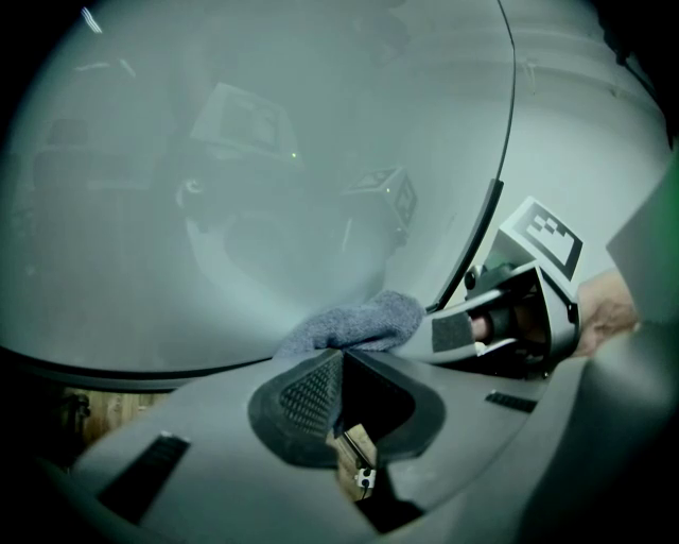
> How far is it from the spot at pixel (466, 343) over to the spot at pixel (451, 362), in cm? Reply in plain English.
A straight line from the spot at pixel (466, 343) to the spot at pixel (451, 362) would be 1.4 centimeters long.
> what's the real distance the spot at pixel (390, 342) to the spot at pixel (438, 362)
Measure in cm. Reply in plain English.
Taking depth into account, the spot at pixel (390, 342) and the spot at pixel (438, 362) are 3.8 centimeters apart.
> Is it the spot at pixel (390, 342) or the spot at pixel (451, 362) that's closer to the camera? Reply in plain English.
From the camera's viewpoint, the closer of the spot at pixel (390, 342) and the spot at pixel (451, 362) is the spot at pixel (451, 362).
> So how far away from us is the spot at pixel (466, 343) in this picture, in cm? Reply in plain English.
Looking through the camera, the spot at pixel (466, 343) is about 7.2 centimeters away.
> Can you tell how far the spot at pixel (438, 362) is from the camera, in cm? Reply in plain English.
The image puts the spot at pixel (438, 362) at a depth of 7.6 centimeters.
